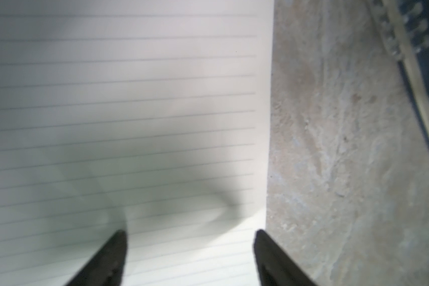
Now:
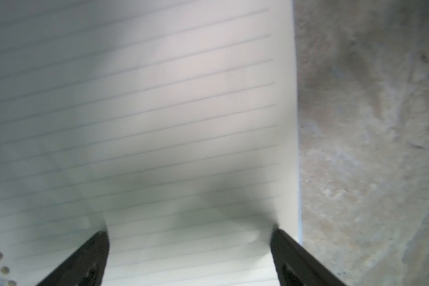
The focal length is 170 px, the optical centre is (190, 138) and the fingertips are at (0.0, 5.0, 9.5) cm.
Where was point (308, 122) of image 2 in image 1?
[275, 174]
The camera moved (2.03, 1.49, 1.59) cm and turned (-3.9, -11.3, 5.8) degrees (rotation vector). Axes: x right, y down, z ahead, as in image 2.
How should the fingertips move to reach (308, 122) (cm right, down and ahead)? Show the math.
Same point in image 1: (275, 174)
Lens distortion: small, but non-square pixels can throw off triangulation
Depth ≈ 8.3 cm
Right of the camera = (x − centre x) × depth / focal length = (308 − 190) × 8.3 / 170 = 5.8 cm
Down from the camera = (y − centre y) × depth / focal length = (122 − 138) × 8.3 / 170 = -0.8 cm
From the fingertips = (right, down, depth) − fingertips = (5.8, -0.8, 8.3) − (0.0, 5.0, 9.5) = (5.8, -5.8, -1.2) cm
Between the fingers? no
